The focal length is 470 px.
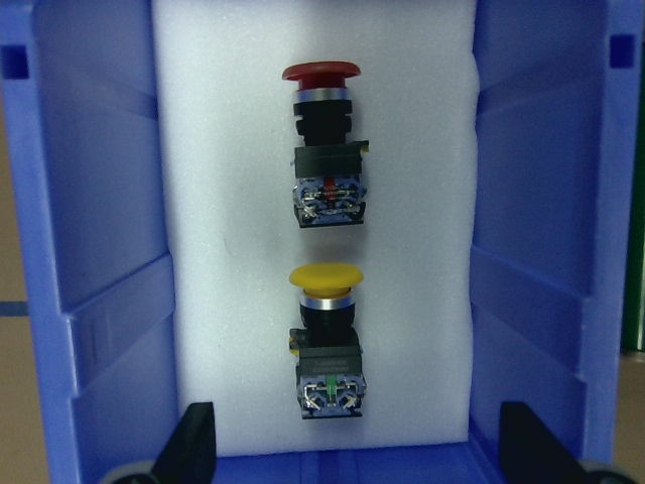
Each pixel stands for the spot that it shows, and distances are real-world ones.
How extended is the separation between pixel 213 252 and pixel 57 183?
111 millimetres

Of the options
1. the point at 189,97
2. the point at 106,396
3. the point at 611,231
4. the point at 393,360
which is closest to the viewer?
the point at 611,231

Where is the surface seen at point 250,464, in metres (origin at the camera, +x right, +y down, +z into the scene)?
(-0.043, 0.128, 0.271)

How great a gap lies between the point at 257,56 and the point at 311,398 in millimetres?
181

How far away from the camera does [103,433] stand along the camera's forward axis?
0.180 meters

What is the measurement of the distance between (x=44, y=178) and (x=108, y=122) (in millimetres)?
52

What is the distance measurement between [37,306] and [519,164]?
196mm

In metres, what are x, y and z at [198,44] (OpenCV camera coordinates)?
(-0.066, -0.103, 0.243)

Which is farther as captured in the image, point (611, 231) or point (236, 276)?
point (236, 276)

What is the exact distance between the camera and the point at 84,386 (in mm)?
165

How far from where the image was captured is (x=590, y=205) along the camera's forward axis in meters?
0.159

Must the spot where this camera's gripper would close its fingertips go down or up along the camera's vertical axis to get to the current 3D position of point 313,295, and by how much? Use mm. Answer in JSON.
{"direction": "up", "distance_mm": 31}

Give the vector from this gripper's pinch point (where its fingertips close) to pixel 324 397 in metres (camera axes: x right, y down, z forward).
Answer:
(-0.013, 0.023, 0.083)

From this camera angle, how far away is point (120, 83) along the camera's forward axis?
204mm

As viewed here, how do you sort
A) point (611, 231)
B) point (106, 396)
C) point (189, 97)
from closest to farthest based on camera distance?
point (611, 231)
point (106, 396)
point (189, 97)

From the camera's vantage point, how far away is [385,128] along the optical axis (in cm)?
25.2

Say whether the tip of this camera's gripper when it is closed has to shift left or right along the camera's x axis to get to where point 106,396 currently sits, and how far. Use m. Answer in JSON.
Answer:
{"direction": "left", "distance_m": 0.098}

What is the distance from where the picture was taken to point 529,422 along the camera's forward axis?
0.129 meters

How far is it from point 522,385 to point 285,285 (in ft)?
0.427

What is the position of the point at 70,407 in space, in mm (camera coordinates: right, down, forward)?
(-87, 56, 160)

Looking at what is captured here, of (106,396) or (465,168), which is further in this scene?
(465,168)

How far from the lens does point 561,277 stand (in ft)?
0.581

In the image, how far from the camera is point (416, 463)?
0.266 meters

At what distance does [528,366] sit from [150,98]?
223 millimetres

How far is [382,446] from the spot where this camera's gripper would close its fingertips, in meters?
0.135

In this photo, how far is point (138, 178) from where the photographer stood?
8.74 inches
